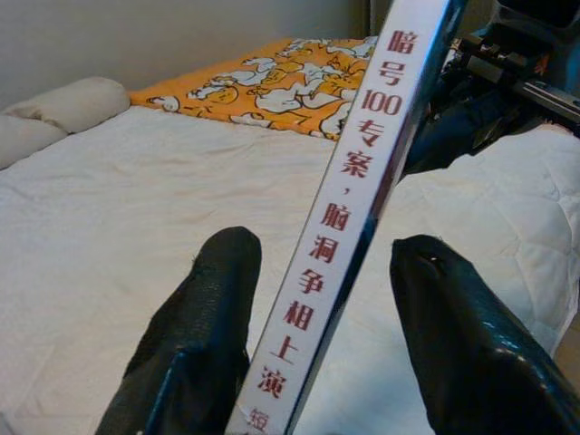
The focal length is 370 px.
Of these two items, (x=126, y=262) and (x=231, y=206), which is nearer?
(x=126, y=262)

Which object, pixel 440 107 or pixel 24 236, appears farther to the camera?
pixel 24 236

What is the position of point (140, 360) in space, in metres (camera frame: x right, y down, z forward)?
(-0.026, 0.023, 0.062)

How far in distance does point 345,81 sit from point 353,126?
112.0 cm

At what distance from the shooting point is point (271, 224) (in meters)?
0.61

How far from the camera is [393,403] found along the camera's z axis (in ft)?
1.18

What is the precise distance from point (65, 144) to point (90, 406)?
2.627 ft

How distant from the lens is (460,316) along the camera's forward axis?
6.7 centimetres

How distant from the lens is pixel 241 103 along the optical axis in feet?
3.42

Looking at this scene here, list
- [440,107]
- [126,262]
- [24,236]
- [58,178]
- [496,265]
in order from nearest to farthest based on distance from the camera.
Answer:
[440,107] < [496,265] < [126,262] < [24,236] < [58,178]

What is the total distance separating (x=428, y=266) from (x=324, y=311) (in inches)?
0.92

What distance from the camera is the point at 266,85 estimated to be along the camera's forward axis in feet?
3.78

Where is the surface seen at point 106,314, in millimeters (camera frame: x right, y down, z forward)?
(-247, 122, 487)

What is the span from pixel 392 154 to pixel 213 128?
93.7 cm

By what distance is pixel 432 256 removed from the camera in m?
0.08

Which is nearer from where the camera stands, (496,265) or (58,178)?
(496,265)

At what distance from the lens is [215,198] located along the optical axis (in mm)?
689

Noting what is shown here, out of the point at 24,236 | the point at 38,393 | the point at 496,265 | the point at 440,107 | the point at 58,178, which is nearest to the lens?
the point at 440,107

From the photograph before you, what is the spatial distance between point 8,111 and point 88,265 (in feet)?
2.31

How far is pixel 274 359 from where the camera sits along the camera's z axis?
69 mm

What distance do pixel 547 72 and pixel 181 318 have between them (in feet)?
0.69

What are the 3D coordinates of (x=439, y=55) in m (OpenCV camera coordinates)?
(0.028, -0.032, 0.070)

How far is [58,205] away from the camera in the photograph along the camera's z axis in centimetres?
72.9
